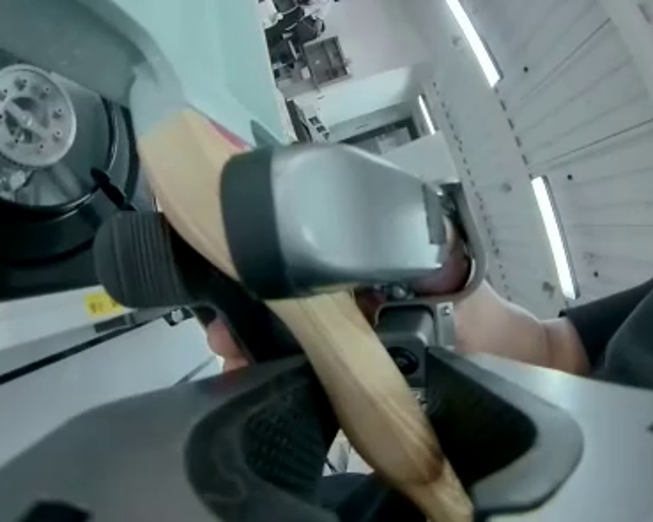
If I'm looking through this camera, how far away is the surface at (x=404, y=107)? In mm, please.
It's 4277 mm away.
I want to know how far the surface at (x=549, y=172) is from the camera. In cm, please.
Roughly 205.7 cm.
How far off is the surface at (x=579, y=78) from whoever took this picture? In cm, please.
It's 116.8 cm away.
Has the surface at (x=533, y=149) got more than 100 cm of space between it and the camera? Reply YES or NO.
YES
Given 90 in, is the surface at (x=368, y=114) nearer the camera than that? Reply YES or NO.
NO
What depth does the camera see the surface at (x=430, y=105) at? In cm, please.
Estimated at 413.1 cm.
